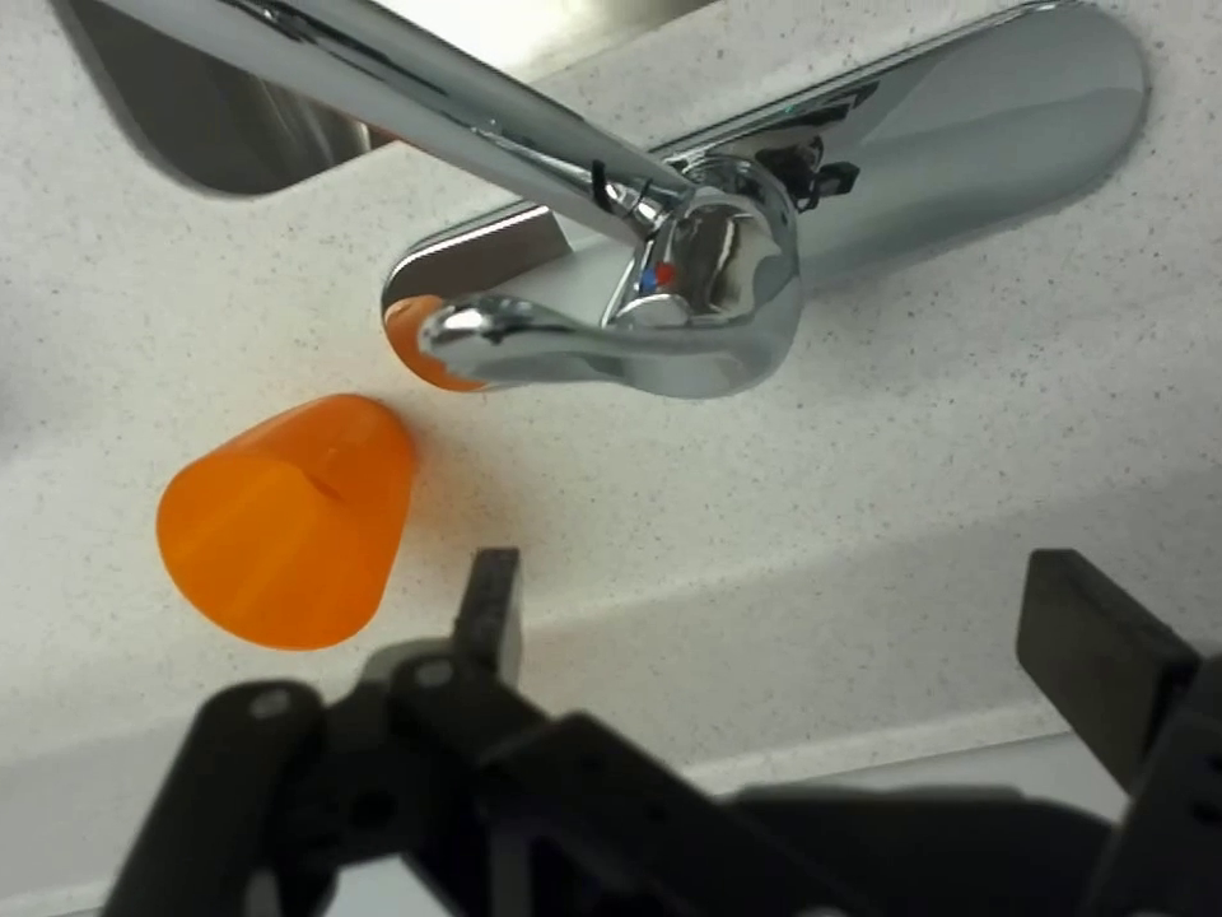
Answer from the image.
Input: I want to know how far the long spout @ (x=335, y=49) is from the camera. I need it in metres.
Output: Its depth is about 0.203 metres.
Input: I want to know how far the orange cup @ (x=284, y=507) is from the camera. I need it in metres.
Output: Its depth is about 0.359 metres.
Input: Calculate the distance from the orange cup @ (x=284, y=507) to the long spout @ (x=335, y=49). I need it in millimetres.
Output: It comes to 199 millimetres.
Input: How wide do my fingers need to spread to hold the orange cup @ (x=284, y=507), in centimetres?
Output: Around 9.0 centimetres, I'd say.
